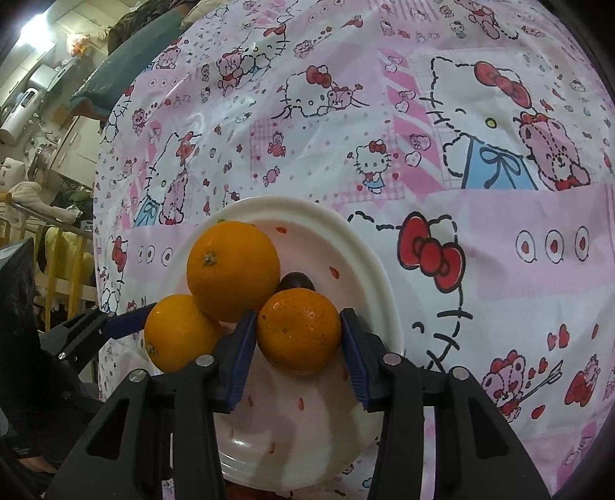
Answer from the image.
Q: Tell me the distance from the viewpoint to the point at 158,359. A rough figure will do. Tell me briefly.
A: Depth: 13 cm.
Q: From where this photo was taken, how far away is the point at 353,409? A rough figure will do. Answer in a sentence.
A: Its depth is about 10 cm.
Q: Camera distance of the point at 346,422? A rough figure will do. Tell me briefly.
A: Around 10 cm.
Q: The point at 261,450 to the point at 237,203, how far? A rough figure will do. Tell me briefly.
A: 17 cm or so.
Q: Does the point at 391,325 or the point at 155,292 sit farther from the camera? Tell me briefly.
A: The point at 155,292.
